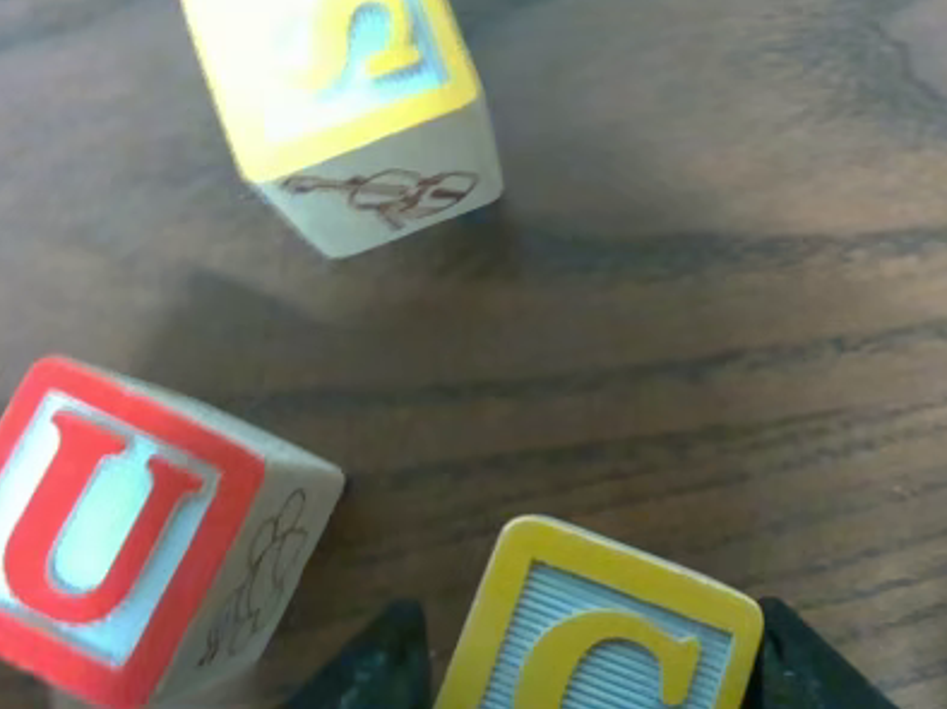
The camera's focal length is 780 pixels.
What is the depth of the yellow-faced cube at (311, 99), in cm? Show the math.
True size ≈ 3.0 cm
Edge pixels: (227, 129), (463, 46)
Apparent size = √((463 − 227)² + (129 − 46)²) = 250 px
Distance from the camera = focal length × true size ÷ apparent size = 780 × 3.0 ÷ 250 = 9.4 cm
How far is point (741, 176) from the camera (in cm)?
12.4
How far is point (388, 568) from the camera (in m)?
0.112
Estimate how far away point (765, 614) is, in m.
0.089
